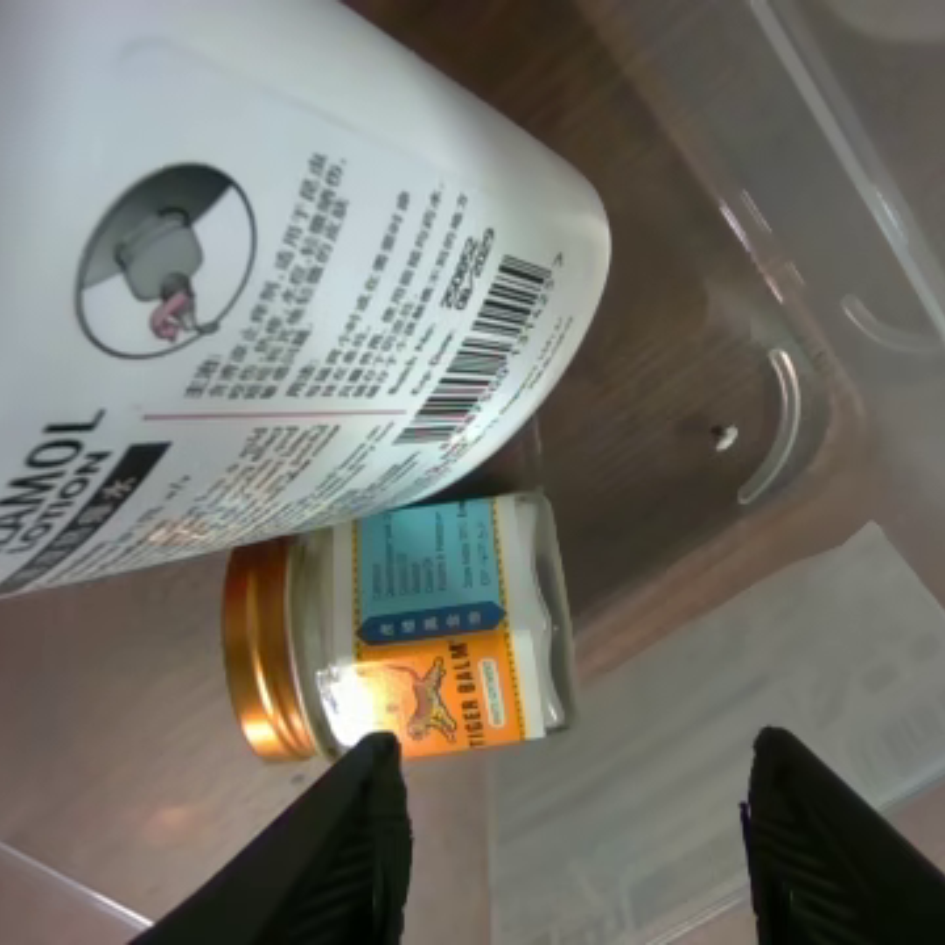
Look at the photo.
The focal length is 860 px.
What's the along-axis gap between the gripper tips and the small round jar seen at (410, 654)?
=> Roughly 3.0 centimetres.
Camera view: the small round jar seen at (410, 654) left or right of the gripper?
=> Should be left.
